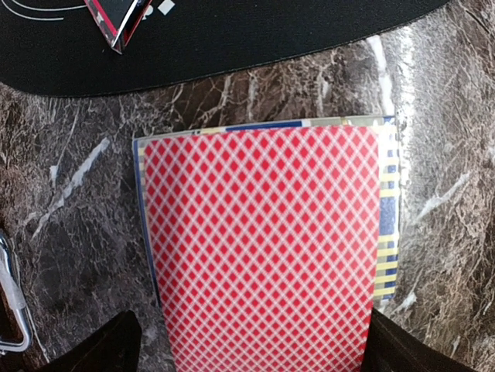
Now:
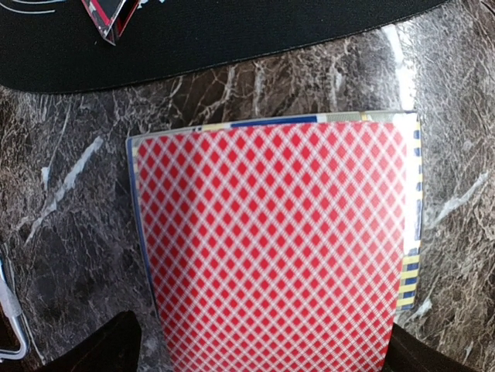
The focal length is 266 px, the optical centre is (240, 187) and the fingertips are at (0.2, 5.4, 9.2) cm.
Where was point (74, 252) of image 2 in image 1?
[80, 245]
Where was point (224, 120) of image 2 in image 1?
[221, 124]
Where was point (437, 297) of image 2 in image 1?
[421, 291]
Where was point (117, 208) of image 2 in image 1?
[121, 204]
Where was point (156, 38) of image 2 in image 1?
[159, 48]
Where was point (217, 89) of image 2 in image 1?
[215, 96]
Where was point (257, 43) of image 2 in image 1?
[251, 54]
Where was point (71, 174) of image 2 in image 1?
[79, 173]
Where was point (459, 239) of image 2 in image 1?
[441, 235]
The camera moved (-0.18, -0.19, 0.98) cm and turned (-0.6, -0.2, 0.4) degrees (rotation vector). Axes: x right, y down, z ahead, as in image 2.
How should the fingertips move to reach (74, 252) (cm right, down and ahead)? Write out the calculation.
Match in image 1: (80, 245)
Lens distortion: too large to triangulate
Depth ≈ 10.9 cm
Right of the camera ≈ -8.1 cm
Down from the camera ≈ 3.2 cm
Offset = (right, down, depth) - fingertips = (-8.1, 3.2, 10.9) - (0.2, 5.4, 9.2) = (-8.3, -2.2, 1.7) cm
If I closed now, would that point be between the fingertips? no
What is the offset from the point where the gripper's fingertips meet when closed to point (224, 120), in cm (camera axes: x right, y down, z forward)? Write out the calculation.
Match in image 1: (221, 124)
Lens distortion: small
Corrected for the turn = (221, 124) rotated by (0.6, 0.2, -0.4) degrees = (221, 121)
Disparity in x = 221 - 224 = -3 px, too small to triangulate
Depth ≈ 9.2 cm
Right of the camera = (x - centre x) × depth / focal length = (224 - 240) × 9.2 / 266 = -0.6 cm
Down from the camera = (y - centre y) × depth / focal length = (120 - 187) × 9.2 / 266 = -2.3 cm
Offset = (right, down, depth) - fingertips = (-0.6, -2.3, 9.2) - (0.2, 5.4, 9.2) = (-0.8, -7.7, 0.0) cm
If I closed now, would that point be between the fingertips? no
